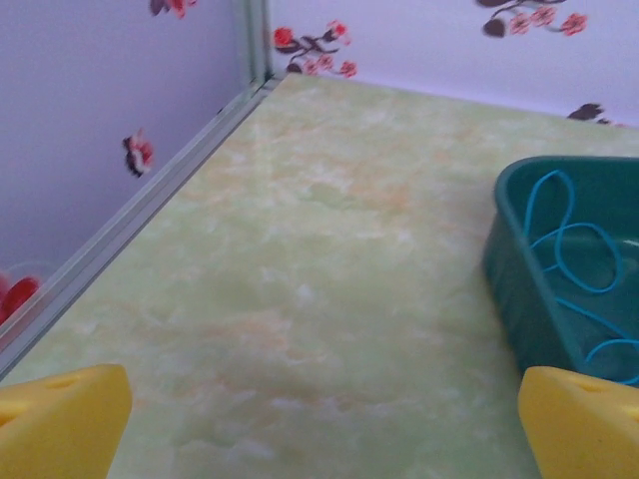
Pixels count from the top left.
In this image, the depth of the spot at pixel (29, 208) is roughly 27.8 cm.
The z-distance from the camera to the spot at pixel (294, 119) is 40.2 cm.
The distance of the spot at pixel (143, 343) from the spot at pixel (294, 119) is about 26.7 cm.
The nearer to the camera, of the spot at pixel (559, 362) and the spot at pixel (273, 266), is the spot at pixel (559, 362).
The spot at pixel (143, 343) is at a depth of 22.1 cm.
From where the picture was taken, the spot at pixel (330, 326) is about 23.1 cm away.
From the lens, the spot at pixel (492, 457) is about 18.4 cm away.
